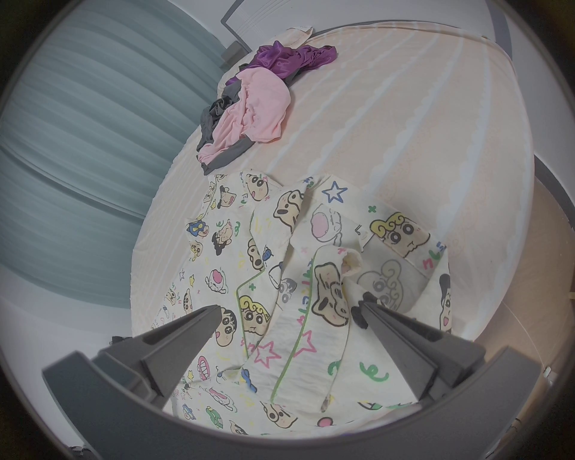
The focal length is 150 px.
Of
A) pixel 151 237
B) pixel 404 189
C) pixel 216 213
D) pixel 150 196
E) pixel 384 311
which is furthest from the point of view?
pixel 150 196

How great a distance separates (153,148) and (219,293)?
1482 mm

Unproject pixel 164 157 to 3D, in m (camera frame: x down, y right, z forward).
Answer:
(-0.628, -1.063, 1.057)

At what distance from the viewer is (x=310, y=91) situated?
0.261 meters

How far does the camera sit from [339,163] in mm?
173

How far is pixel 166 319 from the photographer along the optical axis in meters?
0.305

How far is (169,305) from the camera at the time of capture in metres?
0.298

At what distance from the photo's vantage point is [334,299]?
0.113m

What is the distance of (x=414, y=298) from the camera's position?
0.094 m

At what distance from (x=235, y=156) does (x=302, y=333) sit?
1.133 ft

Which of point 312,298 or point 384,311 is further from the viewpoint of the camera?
point 312,298

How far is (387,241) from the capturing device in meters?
0.118

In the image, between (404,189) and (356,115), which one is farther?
(356,115)

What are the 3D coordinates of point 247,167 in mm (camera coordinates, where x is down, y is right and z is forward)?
(-118, -74, 277)

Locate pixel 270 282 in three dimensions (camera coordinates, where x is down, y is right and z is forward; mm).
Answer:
(59, -19, 168)

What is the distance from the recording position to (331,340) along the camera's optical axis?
10.0cm

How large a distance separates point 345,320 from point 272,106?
352 millimetres

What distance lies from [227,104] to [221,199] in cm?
30.5

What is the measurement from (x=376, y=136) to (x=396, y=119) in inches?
1.62

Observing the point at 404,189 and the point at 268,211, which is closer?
the point at 404,189

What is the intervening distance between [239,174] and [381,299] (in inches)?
10.00

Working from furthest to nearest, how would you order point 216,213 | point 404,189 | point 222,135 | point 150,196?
1. point 150,196
2. point 222,135
3. point 216,213
4. point 404,189

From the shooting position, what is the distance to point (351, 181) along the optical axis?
0.158 metres
